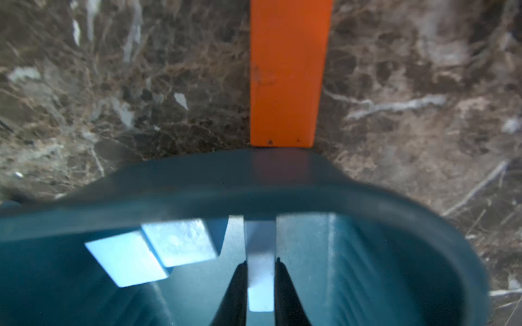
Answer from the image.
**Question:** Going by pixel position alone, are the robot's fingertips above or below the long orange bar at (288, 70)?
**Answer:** Below

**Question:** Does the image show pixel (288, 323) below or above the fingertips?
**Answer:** Below

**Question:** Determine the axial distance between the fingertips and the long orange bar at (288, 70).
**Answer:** 19 mm

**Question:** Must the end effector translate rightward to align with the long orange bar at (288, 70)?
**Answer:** Yes

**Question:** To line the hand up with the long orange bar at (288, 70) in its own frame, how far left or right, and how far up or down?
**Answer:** Right: 11 mm, up: 88 mm

